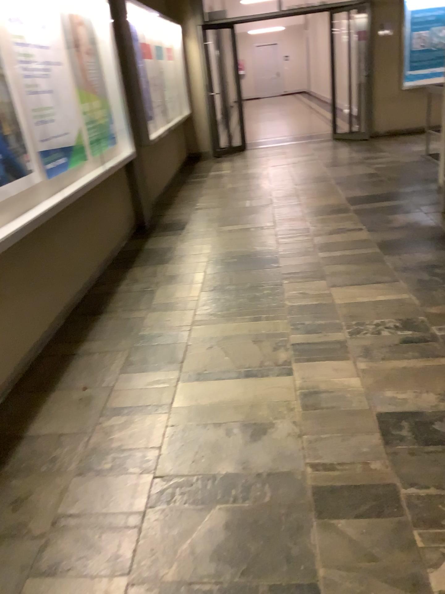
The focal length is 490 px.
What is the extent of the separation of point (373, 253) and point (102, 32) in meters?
3.00

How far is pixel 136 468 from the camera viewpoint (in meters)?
1.94

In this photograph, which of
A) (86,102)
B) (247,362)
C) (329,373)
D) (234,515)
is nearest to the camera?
(234,515)

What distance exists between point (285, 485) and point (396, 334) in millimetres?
1224

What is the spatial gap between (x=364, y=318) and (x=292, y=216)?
88.1 inches

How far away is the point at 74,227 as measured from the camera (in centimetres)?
344

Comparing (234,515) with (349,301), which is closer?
(234,515)

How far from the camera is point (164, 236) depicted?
15.7 feet

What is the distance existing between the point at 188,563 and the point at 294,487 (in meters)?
0.46

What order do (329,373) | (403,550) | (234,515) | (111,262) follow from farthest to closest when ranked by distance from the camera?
(111,262) > (329,373) > (234,515) > (403,550)

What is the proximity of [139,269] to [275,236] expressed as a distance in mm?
1253

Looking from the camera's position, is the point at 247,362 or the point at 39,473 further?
the point at 247,362

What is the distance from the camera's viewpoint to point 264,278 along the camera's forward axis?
3.58 m

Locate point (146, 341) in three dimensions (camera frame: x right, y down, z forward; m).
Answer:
(-0.45, 0.30, 2.91)

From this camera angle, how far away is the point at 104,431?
2.18 meters

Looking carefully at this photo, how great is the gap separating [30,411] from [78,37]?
9.14 ft

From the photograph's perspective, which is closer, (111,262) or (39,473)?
(39,473)

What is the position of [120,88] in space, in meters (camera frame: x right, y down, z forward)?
(-0.97, -1.94, 4.72)

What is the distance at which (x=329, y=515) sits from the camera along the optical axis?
1638 millimetres

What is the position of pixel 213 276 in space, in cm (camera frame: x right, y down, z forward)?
(-6, -11, 373)

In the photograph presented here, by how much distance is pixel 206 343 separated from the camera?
2.80 metres

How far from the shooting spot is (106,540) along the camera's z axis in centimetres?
165

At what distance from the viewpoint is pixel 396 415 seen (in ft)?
6.73
